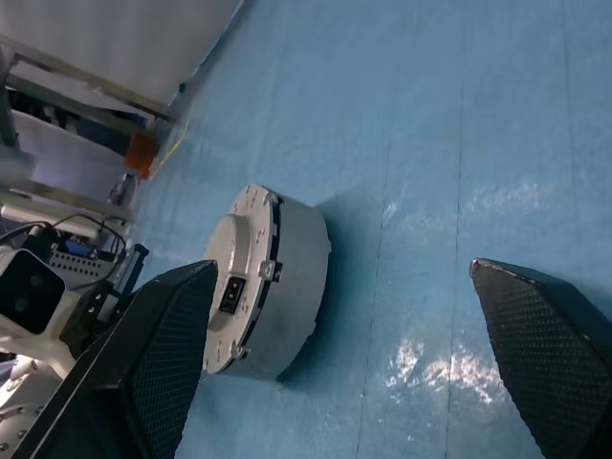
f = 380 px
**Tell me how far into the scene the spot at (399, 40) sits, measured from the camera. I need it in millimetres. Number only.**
193

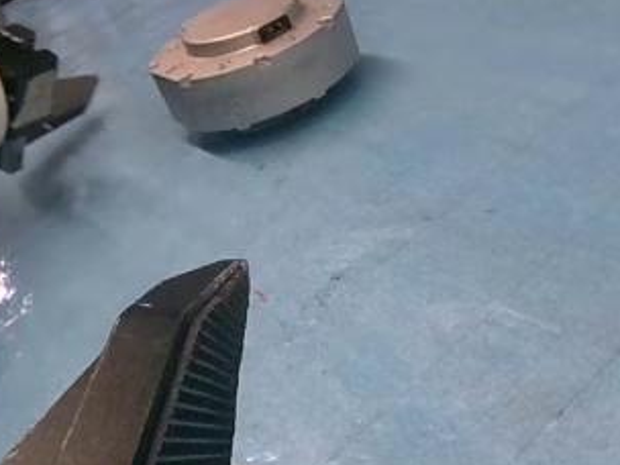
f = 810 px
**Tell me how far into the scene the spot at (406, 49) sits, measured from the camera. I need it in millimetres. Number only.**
387

